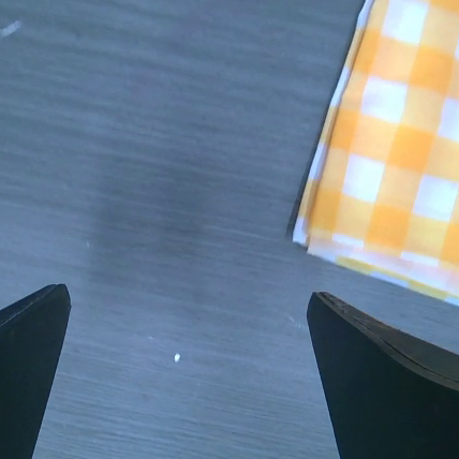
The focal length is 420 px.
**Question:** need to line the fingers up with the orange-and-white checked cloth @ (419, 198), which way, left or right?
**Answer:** right

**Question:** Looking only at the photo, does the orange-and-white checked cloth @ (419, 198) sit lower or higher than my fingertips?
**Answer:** higher

